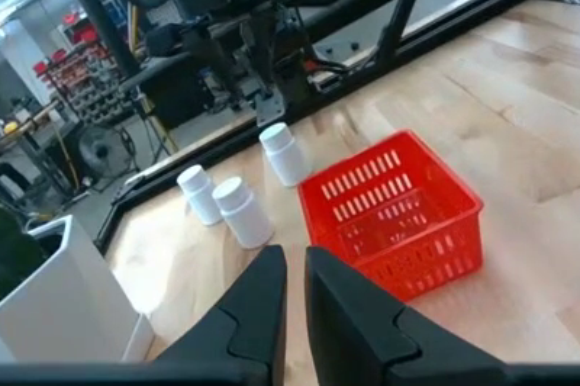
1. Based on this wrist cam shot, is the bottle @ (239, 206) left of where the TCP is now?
Yep.
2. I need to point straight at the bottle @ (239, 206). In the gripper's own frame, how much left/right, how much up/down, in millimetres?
To line the gripper up with the bottle @ (239, 206) in its own frame, it should move 24 mm to the left and 134 mm down.
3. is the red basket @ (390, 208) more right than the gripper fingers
Yep.
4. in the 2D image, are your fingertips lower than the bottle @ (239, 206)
Yep.
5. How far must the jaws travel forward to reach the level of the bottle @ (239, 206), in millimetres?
356 mm from the fingertips.
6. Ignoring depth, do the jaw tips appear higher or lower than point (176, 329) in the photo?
The jaw tips are higher in the photo.
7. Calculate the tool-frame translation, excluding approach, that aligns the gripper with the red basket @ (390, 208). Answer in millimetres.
You'd move 118 mm to the right and 115 mm down.
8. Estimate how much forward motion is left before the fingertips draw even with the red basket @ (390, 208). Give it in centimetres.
It's 30.9 cm.
